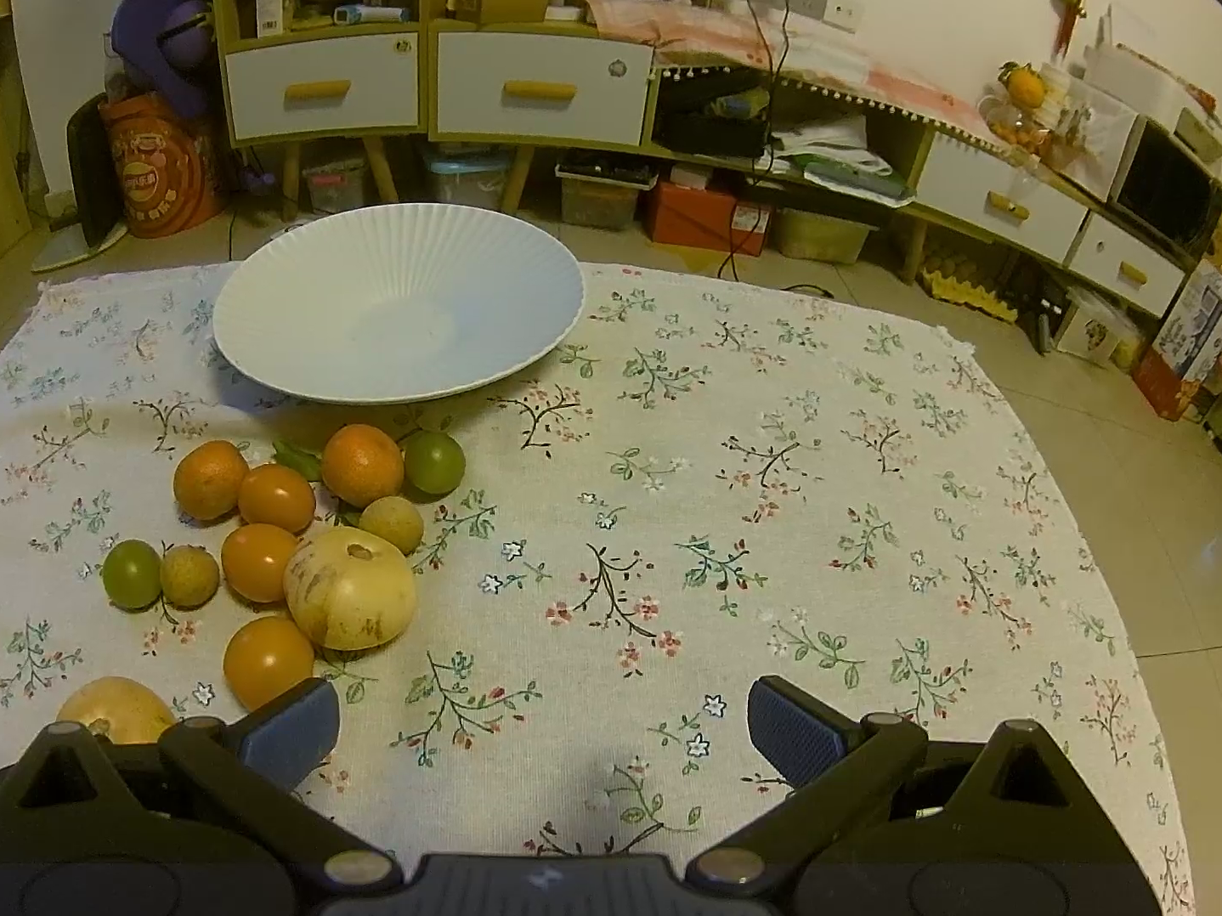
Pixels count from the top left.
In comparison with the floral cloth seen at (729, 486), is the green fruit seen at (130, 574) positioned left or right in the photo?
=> Left.
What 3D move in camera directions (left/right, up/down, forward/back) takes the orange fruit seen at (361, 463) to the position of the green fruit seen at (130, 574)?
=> Left: 96 mm / down: 47 mm / back: 37 mm.
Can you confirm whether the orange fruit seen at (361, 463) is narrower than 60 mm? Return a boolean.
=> True
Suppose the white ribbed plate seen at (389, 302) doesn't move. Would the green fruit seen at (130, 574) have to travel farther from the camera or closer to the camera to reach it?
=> Farther.
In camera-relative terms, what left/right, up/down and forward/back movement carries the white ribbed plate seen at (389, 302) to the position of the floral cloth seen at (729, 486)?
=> Right: 186 mm / down: 123 mm / back: 76 mm.
